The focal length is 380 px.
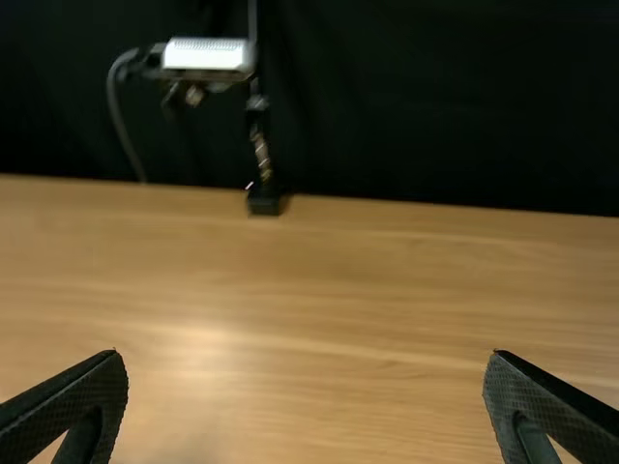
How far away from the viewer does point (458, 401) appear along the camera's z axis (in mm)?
388

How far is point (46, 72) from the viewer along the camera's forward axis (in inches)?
23.81

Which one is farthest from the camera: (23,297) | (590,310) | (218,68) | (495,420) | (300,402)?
(23,297)

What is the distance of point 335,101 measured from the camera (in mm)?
583

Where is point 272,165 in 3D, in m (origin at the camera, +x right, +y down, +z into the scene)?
(-0.047, -0.102, 0.565)

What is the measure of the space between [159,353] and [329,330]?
0.679ft

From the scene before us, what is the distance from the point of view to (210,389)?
419mm

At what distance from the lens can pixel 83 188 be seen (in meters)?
0.65

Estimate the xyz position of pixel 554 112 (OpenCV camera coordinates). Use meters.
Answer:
(0.344, -0.166, 0.509)

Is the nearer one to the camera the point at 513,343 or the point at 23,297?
the point at 513,343

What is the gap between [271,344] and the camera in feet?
1.46

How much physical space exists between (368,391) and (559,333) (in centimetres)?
22.7

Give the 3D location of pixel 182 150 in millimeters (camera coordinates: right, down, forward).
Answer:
(-233, -161, 721)

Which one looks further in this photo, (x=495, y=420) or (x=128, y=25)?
(x=128, y=25)

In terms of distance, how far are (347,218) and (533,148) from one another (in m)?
0.30

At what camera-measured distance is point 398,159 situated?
636mm

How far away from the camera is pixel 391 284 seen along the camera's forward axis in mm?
478

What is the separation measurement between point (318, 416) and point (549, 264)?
13.57 inches

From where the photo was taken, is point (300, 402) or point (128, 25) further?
point (128, 25)

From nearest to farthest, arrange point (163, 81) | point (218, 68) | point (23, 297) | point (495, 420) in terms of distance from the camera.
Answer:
point (495, 420), point (218, 68), point (163, 81), point (23, 297)

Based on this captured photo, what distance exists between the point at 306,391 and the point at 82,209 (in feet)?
1.55

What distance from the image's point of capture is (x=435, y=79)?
0.52 m

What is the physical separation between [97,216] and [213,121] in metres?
0.25
